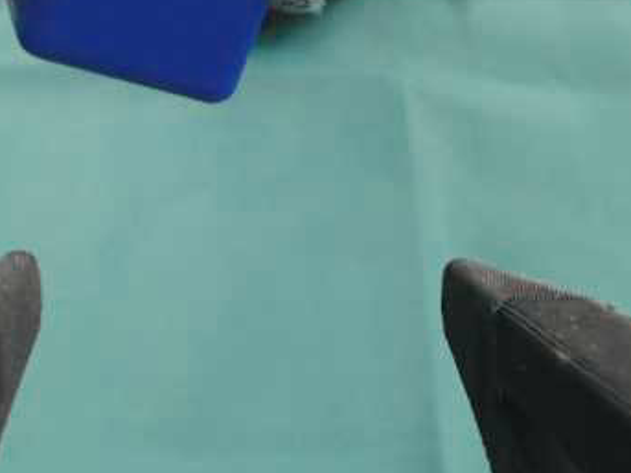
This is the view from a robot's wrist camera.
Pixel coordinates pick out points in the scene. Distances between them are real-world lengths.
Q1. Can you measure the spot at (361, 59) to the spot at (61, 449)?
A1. 0.284 m.

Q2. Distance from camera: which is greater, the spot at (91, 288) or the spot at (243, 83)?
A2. The spot at (243, 83).

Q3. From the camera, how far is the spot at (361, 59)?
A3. 0.646 m.

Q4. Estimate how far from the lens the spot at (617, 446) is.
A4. 0.112 m.

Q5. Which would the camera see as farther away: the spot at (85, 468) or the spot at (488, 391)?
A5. The spot at (85, 468).

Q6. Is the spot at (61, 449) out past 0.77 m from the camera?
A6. No.

